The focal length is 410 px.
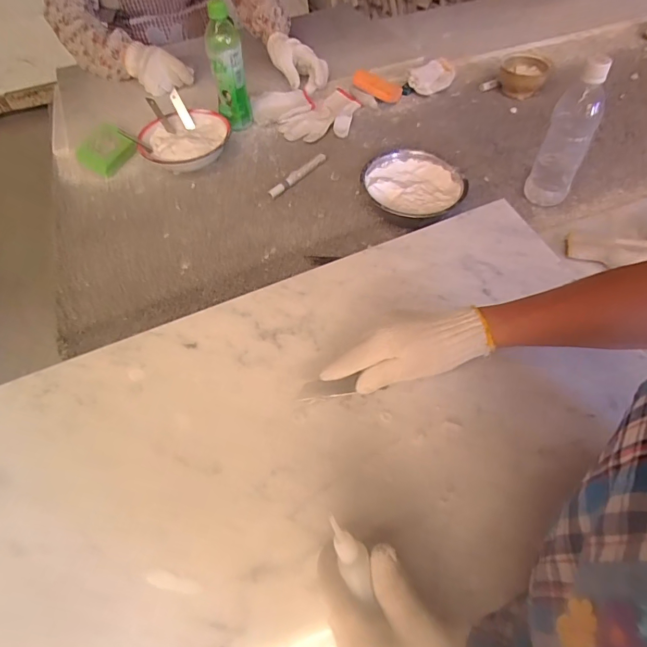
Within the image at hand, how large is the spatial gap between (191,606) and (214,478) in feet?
0.342

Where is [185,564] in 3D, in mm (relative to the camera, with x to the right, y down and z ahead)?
(-123, 216, 366)

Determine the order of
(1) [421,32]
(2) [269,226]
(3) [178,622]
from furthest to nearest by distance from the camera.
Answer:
1. (1) [421,32]
2. (2) [269,226]
3. (3) [178,622]

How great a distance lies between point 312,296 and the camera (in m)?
0.510

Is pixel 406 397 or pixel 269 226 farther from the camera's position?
pixel 269 226

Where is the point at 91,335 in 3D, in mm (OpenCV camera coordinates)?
(-312, 16, 550)

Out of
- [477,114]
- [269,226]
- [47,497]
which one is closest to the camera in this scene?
[47,497]

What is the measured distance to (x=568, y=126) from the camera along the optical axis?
23.52 inches

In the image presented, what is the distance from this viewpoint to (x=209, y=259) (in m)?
0.629

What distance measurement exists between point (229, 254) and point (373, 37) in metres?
0.773

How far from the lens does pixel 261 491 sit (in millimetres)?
397

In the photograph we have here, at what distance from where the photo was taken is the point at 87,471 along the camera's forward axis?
1.309 feet

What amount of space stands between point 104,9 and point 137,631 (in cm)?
125.1

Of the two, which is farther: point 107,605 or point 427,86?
point 427,86

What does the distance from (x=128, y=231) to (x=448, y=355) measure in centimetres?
54.6

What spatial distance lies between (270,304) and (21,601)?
0.360m

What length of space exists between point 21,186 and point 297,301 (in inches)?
74.39

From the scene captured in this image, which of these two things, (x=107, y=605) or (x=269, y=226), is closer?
(x=107, y=605)

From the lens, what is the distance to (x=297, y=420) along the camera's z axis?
0.431m

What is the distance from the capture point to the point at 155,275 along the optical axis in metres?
0.610

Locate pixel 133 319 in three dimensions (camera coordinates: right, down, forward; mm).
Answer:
(-263, -6, 564)

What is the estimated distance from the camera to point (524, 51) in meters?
0.968

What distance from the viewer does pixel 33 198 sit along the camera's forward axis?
69.33 inches
